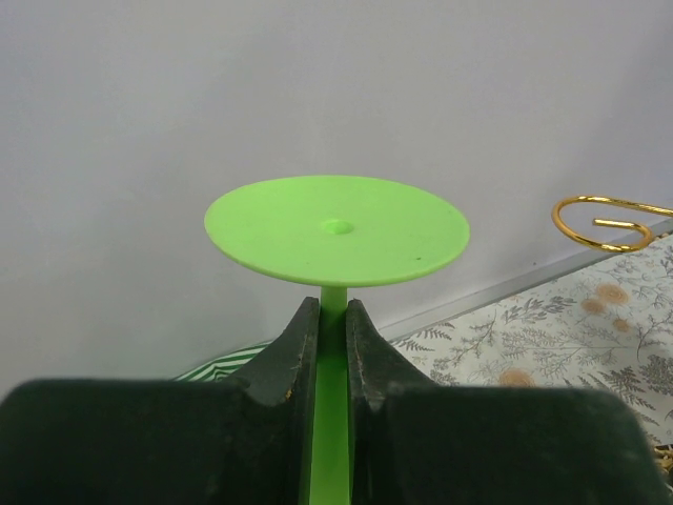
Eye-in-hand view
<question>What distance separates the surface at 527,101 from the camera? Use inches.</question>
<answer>16.2 in</answer>
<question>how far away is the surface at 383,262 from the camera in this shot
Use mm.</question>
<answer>98 mm</answer>
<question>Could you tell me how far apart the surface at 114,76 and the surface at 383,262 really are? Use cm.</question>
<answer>25.9 cm</answer>
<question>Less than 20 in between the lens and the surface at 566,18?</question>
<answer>yes</answer>
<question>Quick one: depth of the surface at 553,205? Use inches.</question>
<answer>21.3 in</answer>
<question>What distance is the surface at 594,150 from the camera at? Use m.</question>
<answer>0.503 m</answer>
